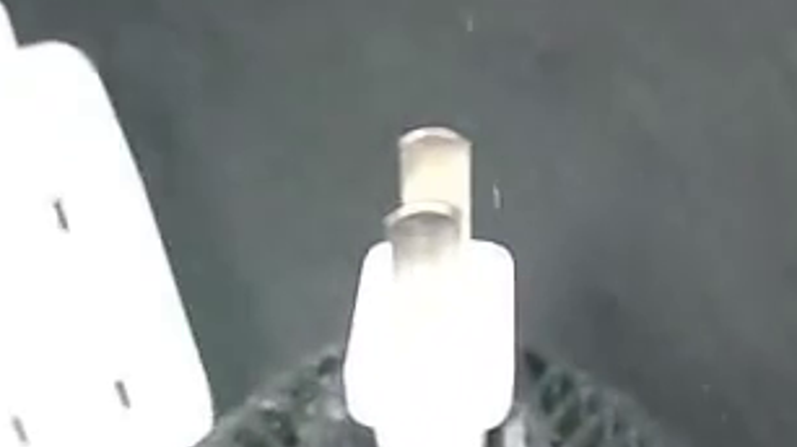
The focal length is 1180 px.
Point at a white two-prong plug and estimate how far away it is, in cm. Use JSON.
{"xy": [427, 352], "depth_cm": 11.3}
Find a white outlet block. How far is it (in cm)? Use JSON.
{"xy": [22, 297], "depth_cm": 14.9}
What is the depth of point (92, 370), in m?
0.15
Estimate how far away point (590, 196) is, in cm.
17.1
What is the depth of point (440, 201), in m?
0.12
